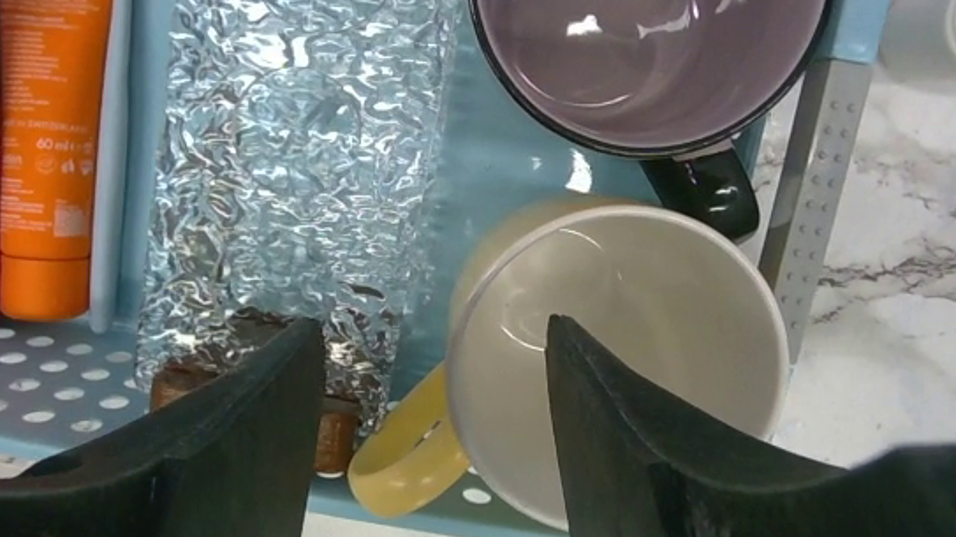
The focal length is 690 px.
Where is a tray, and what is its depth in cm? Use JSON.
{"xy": [27, 391], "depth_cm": 21.5}
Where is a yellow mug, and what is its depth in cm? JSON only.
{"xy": [657, 286], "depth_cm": 18.7}
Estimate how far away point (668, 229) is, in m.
0.16
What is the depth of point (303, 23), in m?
0.18
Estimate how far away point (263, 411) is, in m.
0.10
